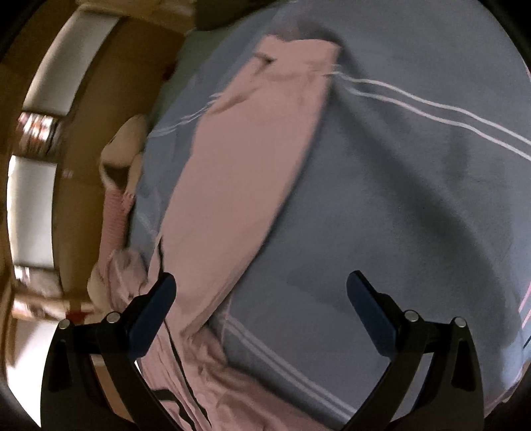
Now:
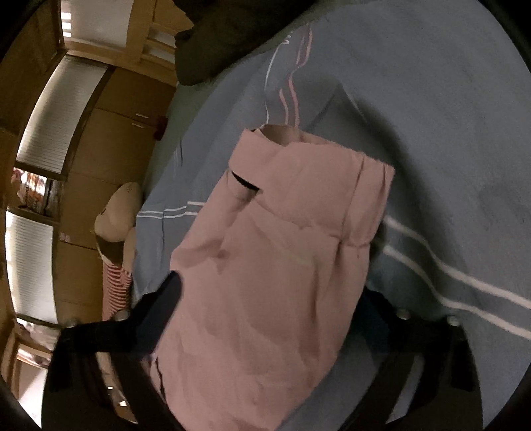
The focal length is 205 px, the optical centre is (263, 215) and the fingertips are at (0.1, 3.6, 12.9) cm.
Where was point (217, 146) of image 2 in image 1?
[238, 60]
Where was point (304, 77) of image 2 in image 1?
[304, 19]
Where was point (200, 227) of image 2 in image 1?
[225, 96]
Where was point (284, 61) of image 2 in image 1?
[293, 11]
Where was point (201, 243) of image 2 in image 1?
[227, 101]
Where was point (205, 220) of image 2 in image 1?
[230, 90]
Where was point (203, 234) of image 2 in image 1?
[228, 97]
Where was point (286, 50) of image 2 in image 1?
[294, 5]
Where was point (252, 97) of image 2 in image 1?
[268, 31]
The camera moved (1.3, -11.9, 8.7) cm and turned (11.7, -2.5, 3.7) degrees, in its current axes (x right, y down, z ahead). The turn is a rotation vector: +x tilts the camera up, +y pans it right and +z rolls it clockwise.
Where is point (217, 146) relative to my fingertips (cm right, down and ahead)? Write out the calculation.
In image 1: (238, 60)
Lens distortion: too large to triangulate
Estimated depth: about 24.9 cm
Right of the camera: about -5.9 cm
Down from the camera: about -9.0 cm
From the fingertips = (right, down, depth) - fingertips = (-5.9, -9.0, 24.9) - (0.1, 3.6, 12.9) = (-6.0, -12.6, 12.0) cm
Between the fingers? no
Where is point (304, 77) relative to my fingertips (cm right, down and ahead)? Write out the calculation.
In image 1: (304, 19)
Lens distortion: too large to triangulate
Estimated depth: about 15.2 cm
Right of the camera: about 3.7 cm
Down from the camera: about -12.5 cm
From the fingertips = (right, down, depth) - fingertips = (3.7, -12.5, 15.2) - (0.1, 3.6, 12.9) = (3.6, -16.1, 2.3) cm
Between the fingers? no
